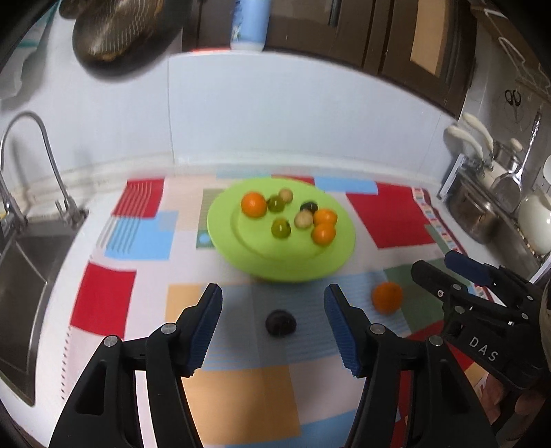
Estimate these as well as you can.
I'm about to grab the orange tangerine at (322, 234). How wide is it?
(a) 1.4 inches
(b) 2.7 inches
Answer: (a)
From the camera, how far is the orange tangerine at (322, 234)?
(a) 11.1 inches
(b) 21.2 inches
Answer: (a)
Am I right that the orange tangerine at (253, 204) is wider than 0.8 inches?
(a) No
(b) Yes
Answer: (b)
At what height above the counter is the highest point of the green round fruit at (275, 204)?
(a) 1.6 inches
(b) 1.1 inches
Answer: (b)
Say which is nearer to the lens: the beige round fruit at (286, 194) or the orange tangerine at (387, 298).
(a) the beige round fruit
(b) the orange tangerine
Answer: (b)
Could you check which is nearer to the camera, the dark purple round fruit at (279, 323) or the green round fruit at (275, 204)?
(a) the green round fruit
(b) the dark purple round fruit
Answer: (b)
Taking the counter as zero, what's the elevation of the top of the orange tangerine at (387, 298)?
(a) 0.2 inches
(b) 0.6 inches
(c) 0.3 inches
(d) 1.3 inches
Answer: (d)
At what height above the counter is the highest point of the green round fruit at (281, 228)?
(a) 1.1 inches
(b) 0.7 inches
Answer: (a)
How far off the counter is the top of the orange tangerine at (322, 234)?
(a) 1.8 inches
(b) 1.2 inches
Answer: (b)
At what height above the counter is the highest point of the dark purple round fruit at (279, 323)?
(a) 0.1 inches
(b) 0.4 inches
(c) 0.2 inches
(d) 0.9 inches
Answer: (d)
